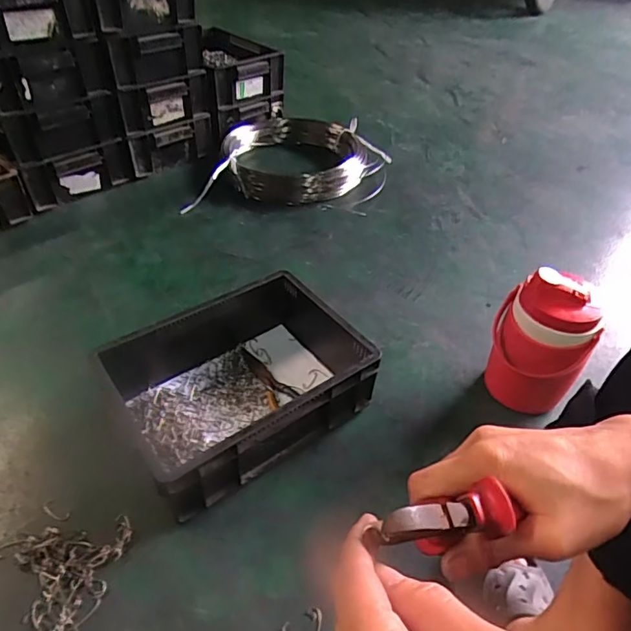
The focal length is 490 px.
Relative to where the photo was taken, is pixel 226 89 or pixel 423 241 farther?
pixel 226 89

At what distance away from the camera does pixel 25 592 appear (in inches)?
21.83

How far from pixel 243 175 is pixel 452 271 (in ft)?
1.84

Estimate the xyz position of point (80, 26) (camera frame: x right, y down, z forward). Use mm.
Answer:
(-475, -585, 997)

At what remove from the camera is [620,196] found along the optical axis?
133.0cm

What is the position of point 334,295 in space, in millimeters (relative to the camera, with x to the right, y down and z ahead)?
(37, -38, 952)

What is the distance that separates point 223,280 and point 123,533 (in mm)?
518

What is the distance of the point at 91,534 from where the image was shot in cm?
60.7

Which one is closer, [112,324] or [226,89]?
[112,324]

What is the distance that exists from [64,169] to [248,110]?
538 mm

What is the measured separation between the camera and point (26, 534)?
0.60 m

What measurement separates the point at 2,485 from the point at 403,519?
65.4cm

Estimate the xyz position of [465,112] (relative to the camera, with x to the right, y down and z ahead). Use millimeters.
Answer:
(515, -700, 1698)

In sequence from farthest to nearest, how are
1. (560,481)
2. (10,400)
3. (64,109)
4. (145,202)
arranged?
(145,202) > (64,109) > (10,400) > (560,481)

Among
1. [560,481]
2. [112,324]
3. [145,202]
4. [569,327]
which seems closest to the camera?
[560,481]

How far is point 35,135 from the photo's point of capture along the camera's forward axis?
3.440 ft

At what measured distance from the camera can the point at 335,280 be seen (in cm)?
98.5

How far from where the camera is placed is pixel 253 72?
4.440ft

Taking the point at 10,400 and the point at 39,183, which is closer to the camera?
the point at 10,400

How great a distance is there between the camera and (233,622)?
21.19 inches

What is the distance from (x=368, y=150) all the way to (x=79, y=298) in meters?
0.82

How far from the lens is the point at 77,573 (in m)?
0.57

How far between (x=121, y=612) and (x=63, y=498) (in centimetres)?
17.6
